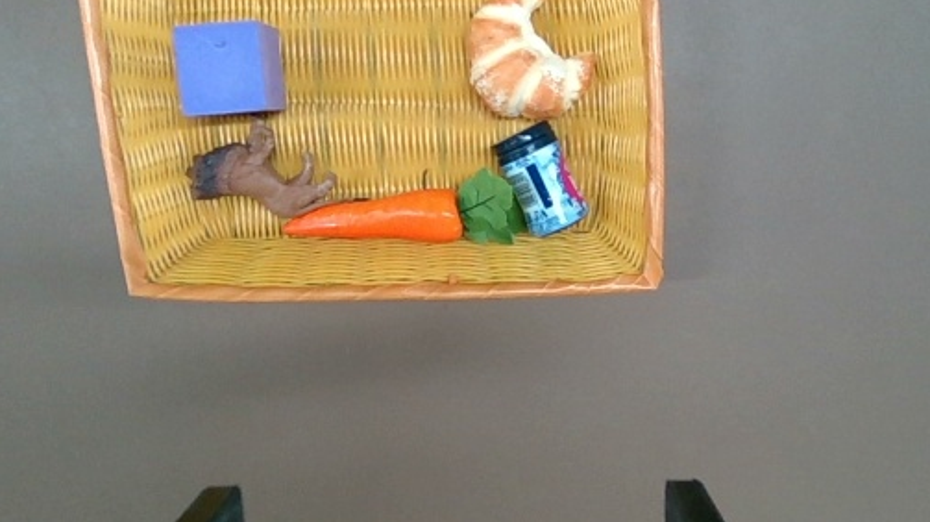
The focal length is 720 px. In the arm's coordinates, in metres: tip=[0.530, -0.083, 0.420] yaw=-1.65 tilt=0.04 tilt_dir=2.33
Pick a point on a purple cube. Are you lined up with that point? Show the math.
Purple cube: at (228, 62)
Where the gripper would land: (501, 236)
Offset right in the picture: about -0.187 m
Offset up in the picture: about 0.130 m
Picture right, in the arm's axes = (cos(yaw), sin(yaw)) = (cos(-1.65), sin(-1.65)) = (-0.079, -0.997)
Picture up, in the arm's axes = (-sin(yaw), cos(yaw)) = (0.997, -0.079)
Move = offset right * picture right + offset up * picture up = -0.187 * (-0.079, -0.997) + 0.130 * (0.997, -0.079) = (0.144, 0.176) m
New position = tip + move = (0.530, -0.083) + (0.144, 0.176) = (0.674, 0.093) m
Length of the move = sqrt(0.144^2 + 0.176^2) = 0.227 m
Lined up (within 0.02 m)? 0.227 >= 0.02, so no
